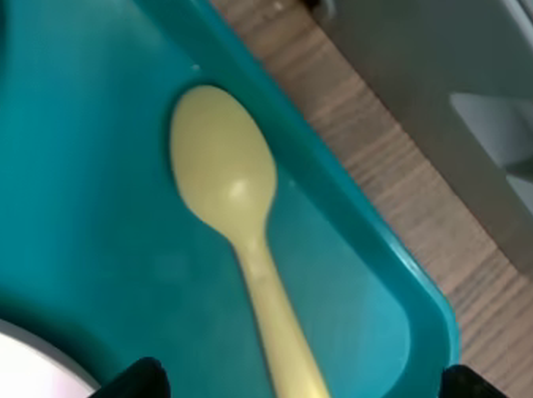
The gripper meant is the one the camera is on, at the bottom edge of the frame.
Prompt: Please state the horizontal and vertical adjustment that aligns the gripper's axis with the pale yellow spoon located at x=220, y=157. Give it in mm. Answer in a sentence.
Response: The gripper is lined up with the pale yellow spoon located at x=220, y=157 once it moves 27 millimetres to the left and 11 millimetres up.

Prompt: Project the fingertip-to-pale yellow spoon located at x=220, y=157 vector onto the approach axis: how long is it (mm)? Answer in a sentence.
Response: Only counting the approach direction, the pale yellow spoon located at x=220, y=157 is forward of the fingertip plane by 89 millimetres.

